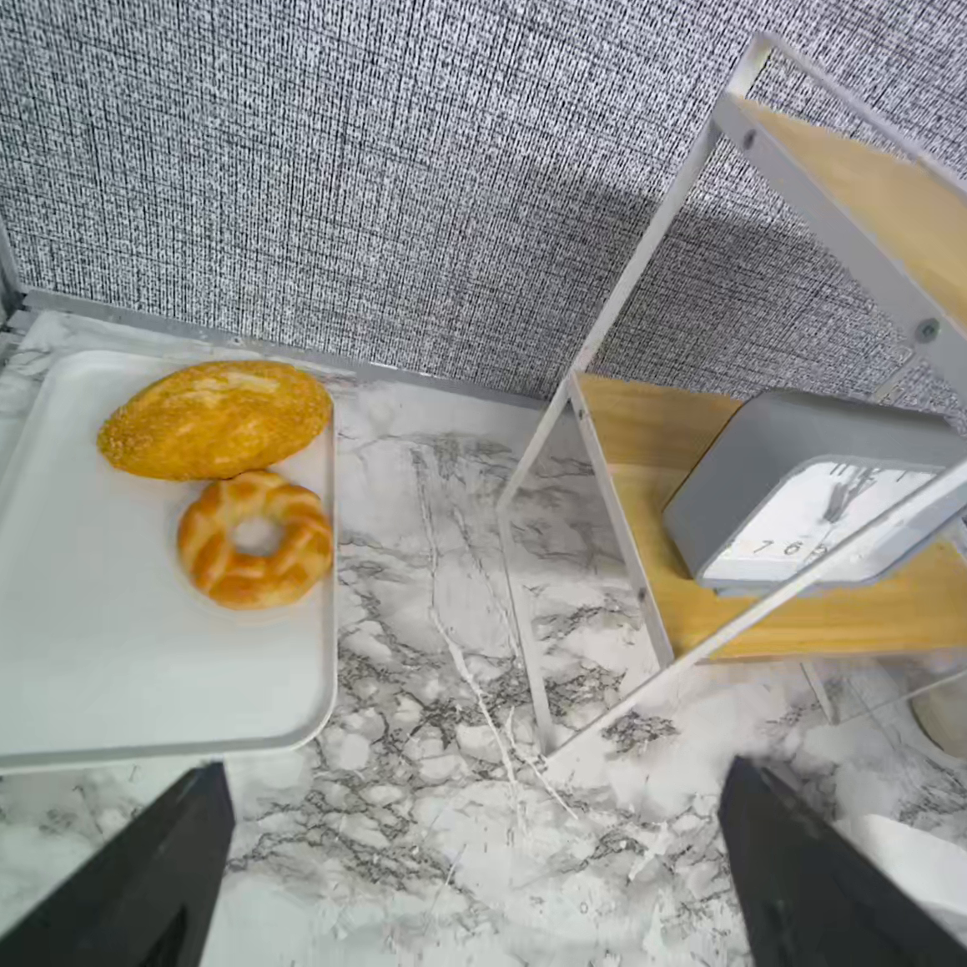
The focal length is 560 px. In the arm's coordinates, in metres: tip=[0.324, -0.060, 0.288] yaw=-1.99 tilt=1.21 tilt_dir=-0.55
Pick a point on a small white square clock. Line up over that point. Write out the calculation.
Small white square clock: at (808, 464)
Spot straight below the gripper: (302, 929)
Offset right in the image ≈ 0.166 m
Offset up in the image ≈ 0.140 m
Image right, in the arm's axes = (cos(yaw), sin(yaw)) = (cos(-1.99), sin(-1.99)) = (-0.407, -0.913)
Image up, in the arm's axes = (-sin(yaw), cos(yaw)) = (0.913, -0.407)
Move = offset right × image right + offset up × image up = 0.166 × (-0.407, -0.913) + 0.140 × (0.913, -0.407) = (0.060, -0.209) m
Target = tip + move = (0.324, -0.060) + (0.060, -0.209) = (0.384, -0.269) m
Length of the move = √(0.060² + (-0.209)²) = 0.217 m
Lined up already (within 0.02 m)? 0.217 ≥ 0.02, so no
